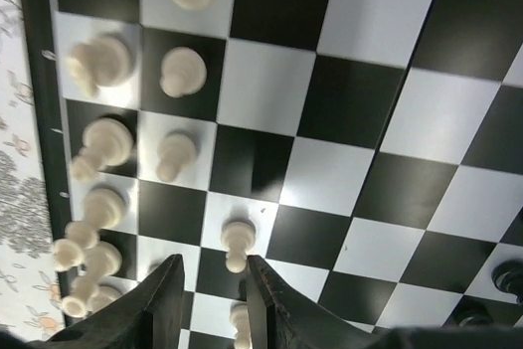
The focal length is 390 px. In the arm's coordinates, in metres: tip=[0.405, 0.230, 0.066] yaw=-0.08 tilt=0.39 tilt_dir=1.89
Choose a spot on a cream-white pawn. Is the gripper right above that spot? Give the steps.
Cream-white pawn: at (238, 234)
Going straight down, the gripper lands at: (224, 220)
Error right in the image ~ 0.006 m
Error up in the image ~ -0.005 m
Image right, in the arm's axes = (cos(yaw), sin(yaw)) = (cos(-0.08), sin(-0.08)) = (0.997, -0.080)
Image up, in the arm's axes = (-sin(yaw), cos(yaw)) = (0.080, 0.997)
Move = error right * image right + error up * image up = 0.006 * (0.997, -0.080) + (-0.005) * (0.080, 0.997) = (0.006, -0.005) m
New position = tip + move = (0.405, 0.230) + (0.006, -0.005) = (0.411, 0.225) m
Distance to move = sqrt(0.006**2 + (-0.005)**2) = 0.008 m
Lined up (within 0.02 m)? 0.008 < 0.02, so yes
